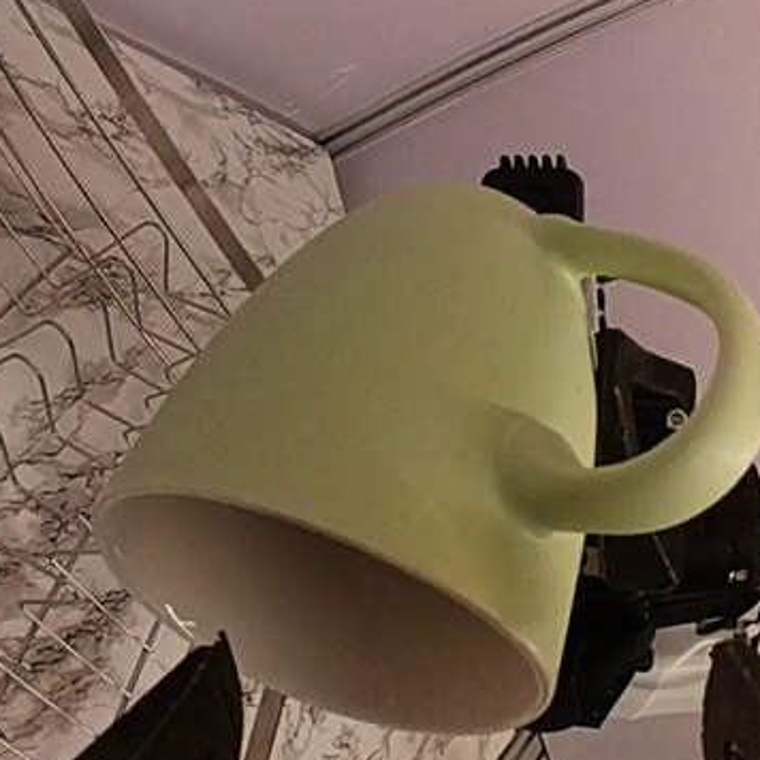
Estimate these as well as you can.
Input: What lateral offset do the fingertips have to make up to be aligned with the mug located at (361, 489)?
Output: 1.4 centimetres left or so.
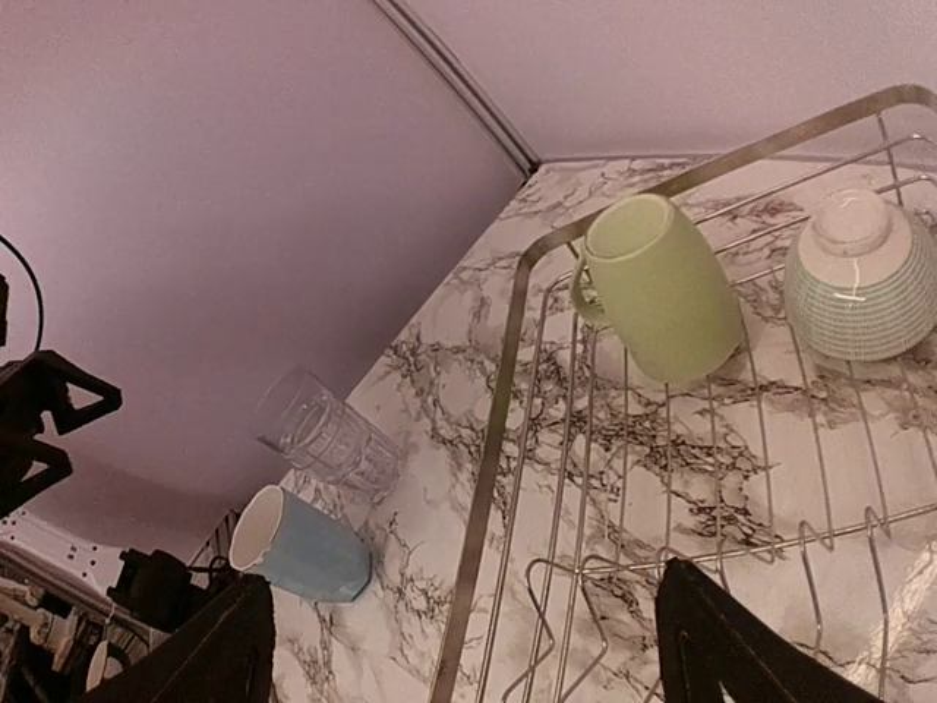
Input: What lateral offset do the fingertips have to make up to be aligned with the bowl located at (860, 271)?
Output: 21.0 centimetres right or so.
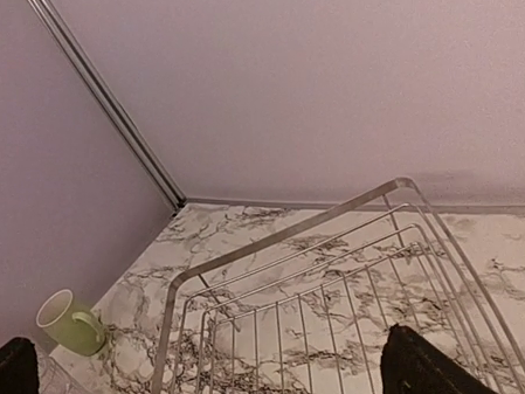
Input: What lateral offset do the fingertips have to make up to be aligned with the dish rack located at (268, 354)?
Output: 7.8 centimetres right or so.
